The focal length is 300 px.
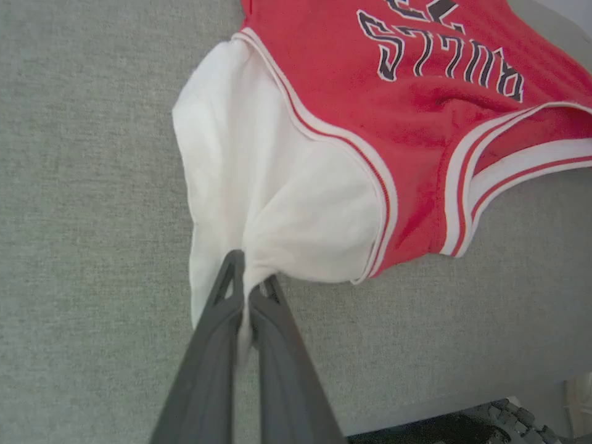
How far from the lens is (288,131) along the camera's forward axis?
15.4cm

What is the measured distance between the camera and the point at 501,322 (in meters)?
0.231

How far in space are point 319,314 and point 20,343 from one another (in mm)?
142

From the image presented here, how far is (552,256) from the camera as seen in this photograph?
0.859 feet

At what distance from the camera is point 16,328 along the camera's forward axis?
115 millimetres

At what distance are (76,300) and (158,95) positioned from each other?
10.9cm

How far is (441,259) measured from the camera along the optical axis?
21.3cm

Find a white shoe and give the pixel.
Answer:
(588, 394)

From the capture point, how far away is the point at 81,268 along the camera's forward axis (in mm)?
127

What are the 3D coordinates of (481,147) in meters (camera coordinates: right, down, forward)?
(0.122, -0.050, 0.215)

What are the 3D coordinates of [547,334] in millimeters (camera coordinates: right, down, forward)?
(190, 85, 251)

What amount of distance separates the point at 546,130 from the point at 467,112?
87 millimetres

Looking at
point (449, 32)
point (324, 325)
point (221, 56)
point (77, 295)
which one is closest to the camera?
point (77, 295)

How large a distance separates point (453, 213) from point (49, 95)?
23.3 cm

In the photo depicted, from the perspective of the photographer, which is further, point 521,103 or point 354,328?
point 521,103

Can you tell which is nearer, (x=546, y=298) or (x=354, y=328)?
(x=354, y=328)

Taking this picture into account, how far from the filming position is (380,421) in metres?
0.185

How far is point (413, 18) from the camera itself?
242 mm
